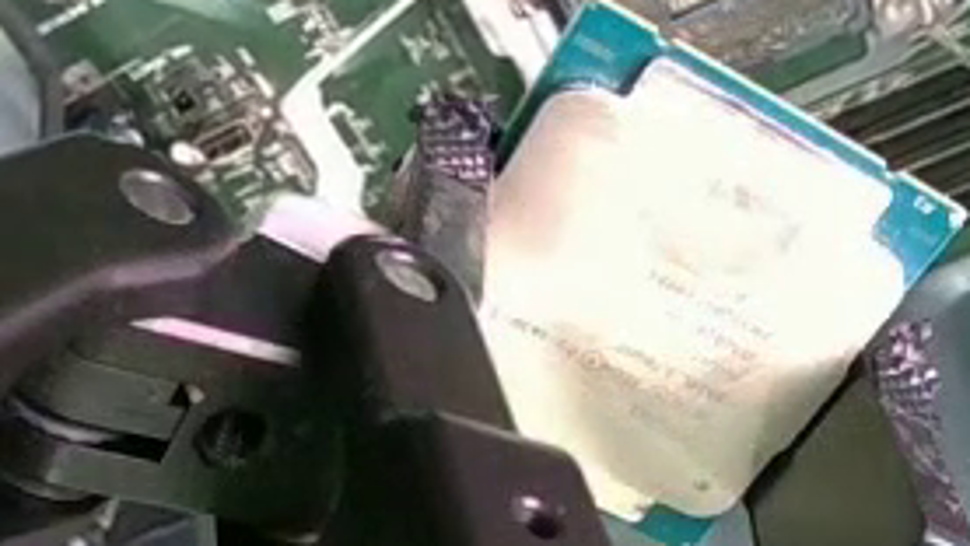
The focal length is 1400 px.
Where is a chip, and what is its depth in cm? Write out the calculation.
Location: (712, 281)
Edges: (490, 182), (832, 387)
Size in pixels = √((832 − 490)² + (387 − 182)²) = 399 px
Actual size ≈ 4.3 cm
Depth = focal length × actual size / size in pixels = 1400 × 4.3 / 399 = 15.1 cm
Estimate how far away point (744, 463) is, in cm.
15.4
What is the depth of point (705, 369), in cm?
14.7
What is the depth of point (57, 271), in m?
0.091
